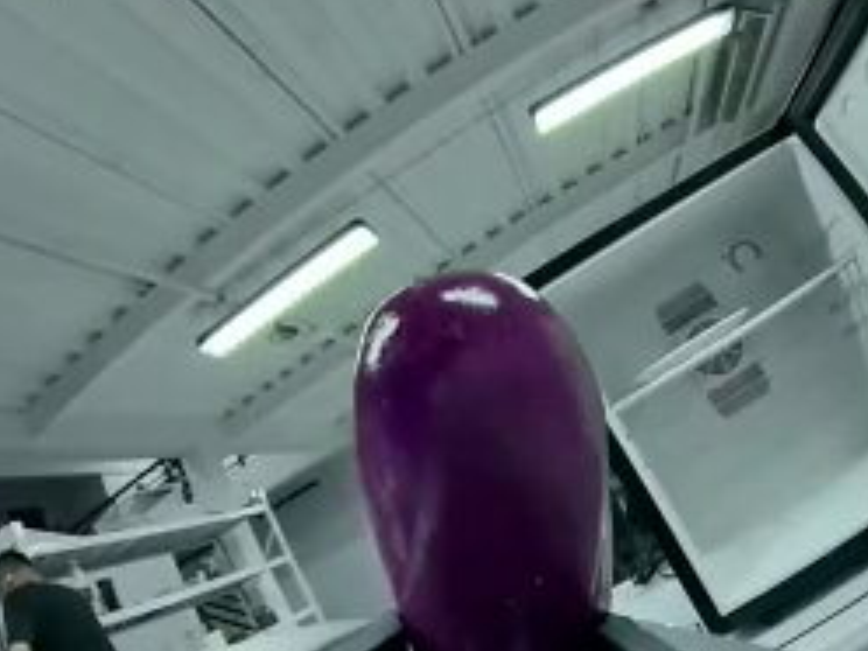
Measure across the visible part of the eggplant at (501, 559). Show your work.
Physical span ≈ 4.2 cm
Edge pixels: (391, 585), (606, 535)
Span in pixels = sqrt((606 - 391)^2 + (585 - 535)^2) = 221 px
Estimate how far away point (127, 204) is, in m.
1.974
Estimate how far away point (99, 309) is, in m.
2.404
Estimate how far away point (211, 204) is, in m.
2.281
